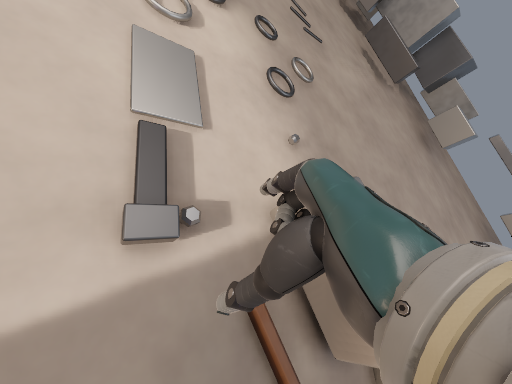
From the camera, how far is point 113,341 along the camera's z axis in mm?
240

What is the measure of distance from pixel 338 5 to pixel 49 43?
217.5 cm

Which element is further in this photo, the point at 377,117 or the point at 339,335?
the point at 377,117

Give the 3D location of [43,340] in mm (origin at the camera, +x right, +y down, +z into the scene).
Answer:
(-221, 155, 212)

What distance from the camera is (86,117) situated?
0.311 meters

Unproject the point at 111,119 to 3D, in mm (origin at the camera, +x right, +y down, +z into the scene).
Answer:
(-235, -118, 331)

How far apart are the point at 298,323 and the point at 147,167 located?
38.9 centimetres

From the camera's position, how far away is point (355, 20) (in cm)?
189.9

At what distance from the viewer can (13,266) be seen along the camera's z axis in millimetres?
218

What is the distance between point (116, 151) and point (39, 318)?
22.3cm

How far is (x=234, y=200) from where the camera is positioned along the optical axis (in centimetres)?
40.8

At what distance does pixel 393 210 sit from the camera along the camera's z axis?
0.083 metres

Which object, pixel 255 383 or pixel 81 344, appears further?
pixel 255 383

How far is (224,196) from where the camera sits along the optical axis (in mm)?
399

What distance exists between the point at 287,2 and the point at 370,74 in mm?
801

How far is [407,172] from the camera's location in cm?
111.1

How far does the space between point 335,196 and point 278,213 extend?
0.085 meters

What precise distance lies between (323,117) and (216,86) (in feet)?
1.469

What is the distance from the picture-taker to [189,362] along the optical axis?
0.896ft

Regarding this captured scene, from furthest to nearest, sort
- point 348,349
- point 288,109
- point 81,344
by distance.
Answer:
point 288,109, point 348,349, point 81,344

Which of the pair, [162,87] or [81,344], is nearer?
[81,344]

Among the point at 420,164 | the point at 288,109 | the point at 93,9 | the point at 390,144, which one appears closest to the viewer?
the point at 93,9

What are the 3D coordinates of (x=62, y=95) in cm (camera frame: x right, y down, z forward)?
(-28.9, -14.4, 30.4)
